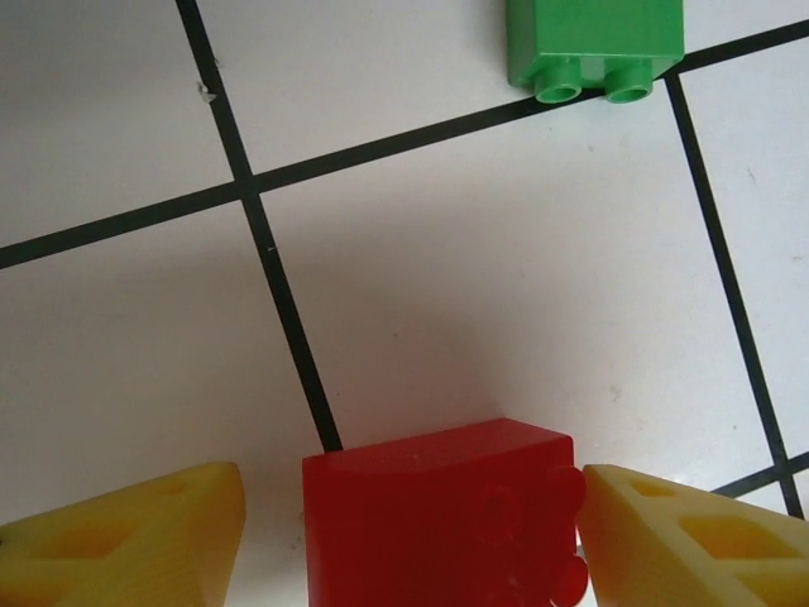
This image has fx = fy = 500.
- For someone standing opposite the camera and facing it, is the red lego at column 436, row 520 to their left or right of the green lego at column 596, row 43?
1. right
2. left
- 1.
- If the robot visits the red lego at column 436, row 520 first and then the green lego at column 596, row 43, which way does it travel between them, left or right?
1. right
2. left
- 1.
